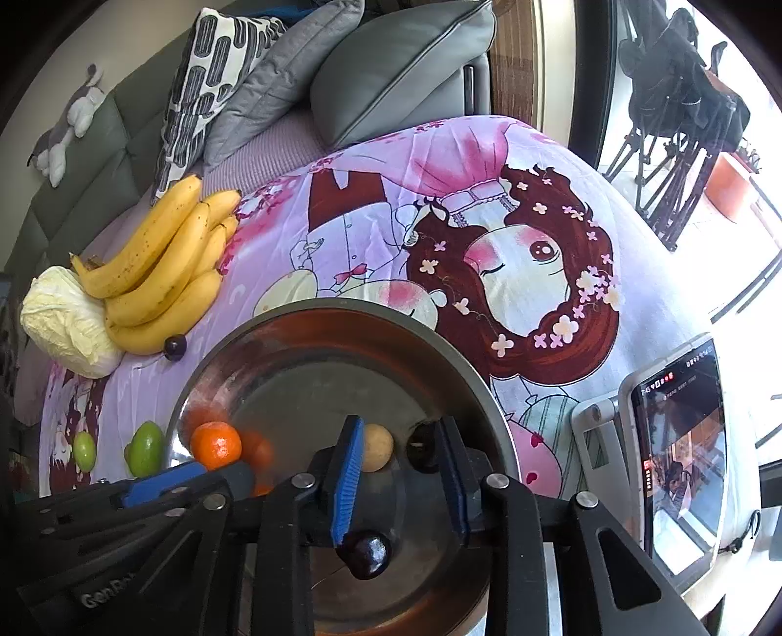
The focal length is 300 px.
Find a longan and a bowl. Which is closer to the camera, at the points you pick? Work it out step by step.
Longan: pixel (379, 448), depth ≈ 14.6 cm
Bowl: pixel (342, 313), depth ≈ 17.5 cm
Depths: 14.6 < 17.5
Answer: longan
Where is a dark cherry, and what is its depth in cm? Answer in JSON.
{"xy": [368, 556], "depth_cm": 12.3}
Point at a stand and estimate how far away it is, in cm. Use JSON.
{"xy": [601, 462], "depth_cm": 13.1}
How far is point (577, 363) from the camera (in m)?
0.156
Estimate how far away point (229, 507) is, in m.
0.064
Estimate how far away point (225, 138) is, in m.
0.359
